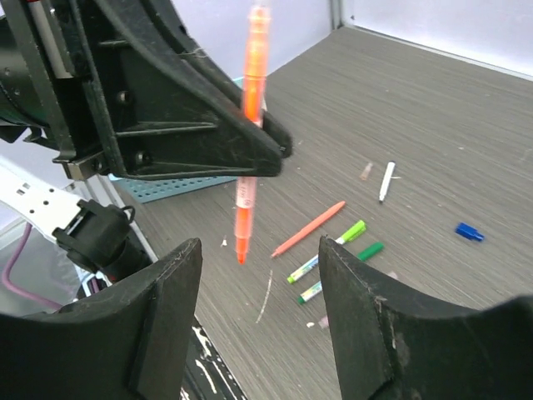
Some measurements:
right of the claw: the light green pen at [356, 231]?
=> yes
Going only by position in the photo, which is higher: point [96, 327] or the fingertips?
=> the fingertips
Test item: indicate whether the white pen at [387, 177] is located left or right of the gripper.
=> right
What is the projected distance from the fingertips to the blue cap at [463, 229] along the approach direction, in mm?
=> 172 mm
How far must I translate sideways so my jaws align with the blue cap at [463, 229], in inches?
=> 10.7 in right
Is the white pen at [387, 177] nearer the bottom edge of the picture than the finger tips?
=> no
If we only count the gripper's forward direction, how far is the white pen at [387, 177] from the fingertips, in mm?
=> 287 mm
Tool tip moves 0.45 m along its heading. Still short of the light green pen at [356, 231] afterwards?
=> no
